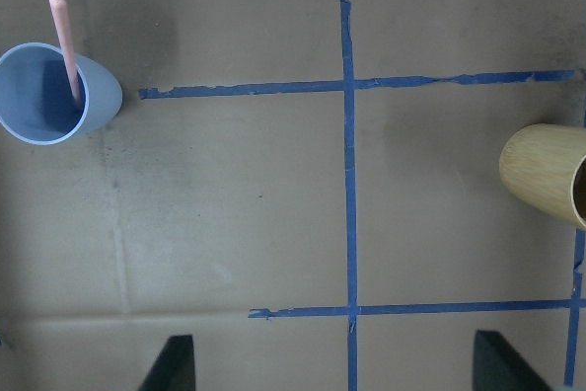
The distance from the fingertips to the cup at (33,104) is 0.370 meters.
